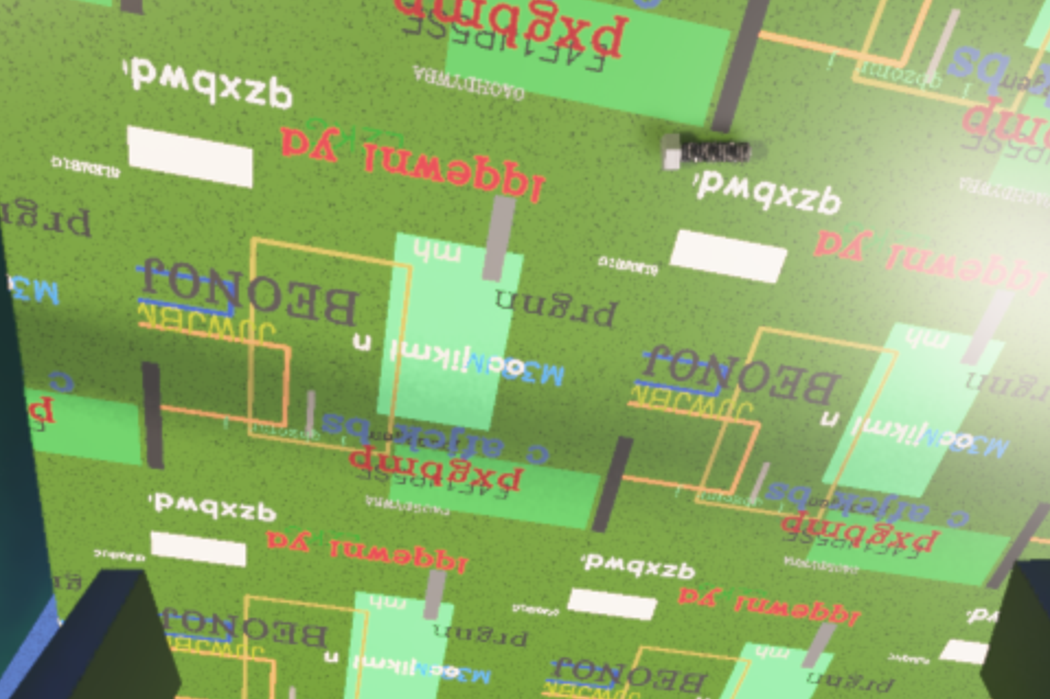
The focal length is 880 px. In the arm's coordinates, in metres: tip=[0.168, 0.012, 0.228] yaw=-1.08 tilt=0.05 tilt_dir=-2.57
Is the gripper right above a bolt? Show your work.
Bolt: at (700, 152)
Going straight down, the gripper lands at: (574, 63)
Gap right in the image ≈ 0.045 m
Gap up in the image ≈ -0.031 m
Image right, in the arm's axes = (cos(yaw), sin(yaw)) = (cos(-1.08), sin(-1.08)) = (0.471, -0.882)
Image up, in the arm's axes = (-sin(yaw), cos(yaw)) = (0.882, 0.471)
Move = gap right × image right + gap up × image up = 0.045 × (0.471, -0.882) + (-0.031) × (0.882, 0.471) = (-0.006, -0.054) m
Goal = tip + move = (0.168, 0.012) + (-0.006, -0.054) = (0.162, -0.042) m
Length of the move = √((-0.006)² + (-0.054)²) = 0.054 m
Lined up (within 0.02 m)? 0.054 ≥ 0.02, so no
